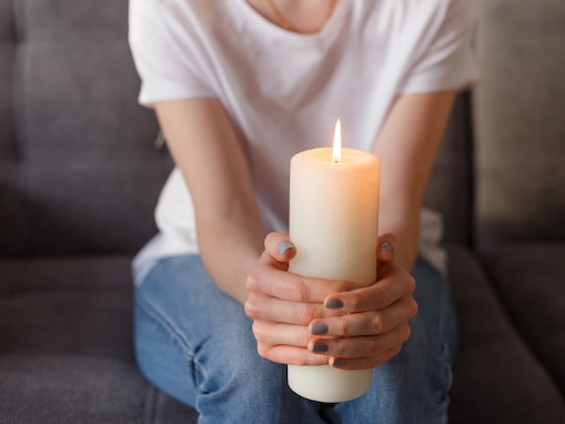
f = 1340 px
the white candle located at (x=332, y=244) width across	65 mm
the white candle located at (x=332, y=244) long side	220 mm
